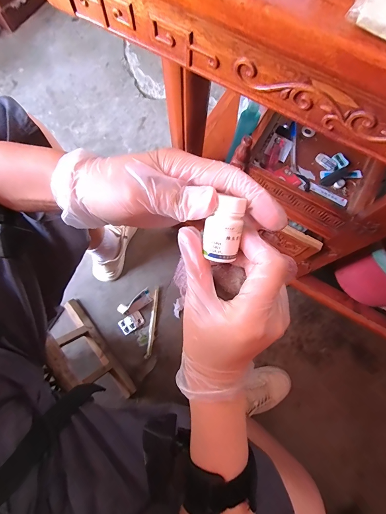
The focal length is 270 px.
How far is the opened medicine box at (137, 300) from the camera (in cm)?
83.3
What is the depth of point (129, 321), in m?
0.825
